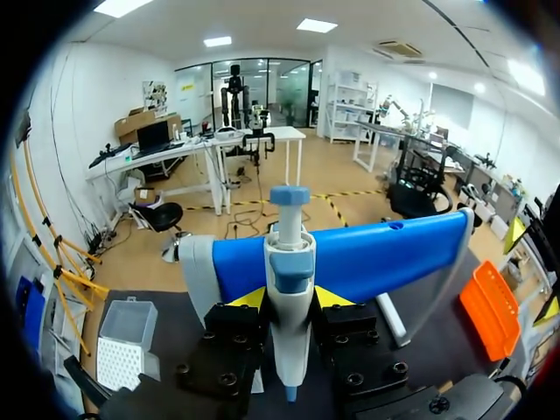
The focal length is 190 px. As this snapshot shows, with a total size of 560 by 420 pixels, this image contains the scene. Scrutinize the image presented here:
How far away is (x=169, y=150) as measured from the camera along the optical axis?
4.110 feet

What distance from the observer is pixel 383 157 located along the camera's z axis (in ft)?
11.74

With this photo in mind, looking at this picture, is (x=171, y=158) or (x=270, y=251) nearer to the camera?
(x=270, y=251)

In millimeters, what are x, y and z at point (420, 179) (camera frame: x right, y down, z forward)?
(1179, -344, 1328)

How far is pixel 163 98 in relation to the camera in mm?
2974

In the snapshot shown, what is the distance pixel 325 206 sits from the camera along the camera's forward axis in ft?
6.41

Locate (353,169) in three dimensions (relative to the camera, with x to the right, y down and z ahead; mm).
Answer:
(1058, -801, 2835)

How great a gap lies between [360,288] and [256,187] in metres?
2.20

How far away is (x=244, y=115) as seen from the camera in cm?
250.3

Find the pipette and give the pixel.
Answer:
(290,253)

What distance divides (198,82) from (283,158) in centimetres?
375.6

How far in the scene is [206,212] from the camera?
184.4 centimetres

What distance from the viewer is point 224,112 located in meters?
2.38

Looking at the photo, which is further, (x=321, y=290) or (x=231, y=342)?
(x=321, y=290)

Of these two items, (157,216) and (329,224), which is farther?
(329,224)

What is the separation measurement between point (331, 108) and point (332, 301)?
4.63m

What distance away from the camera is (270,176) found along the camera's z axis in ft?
8.21

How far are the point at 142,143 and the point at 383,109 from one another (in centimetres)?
301.7
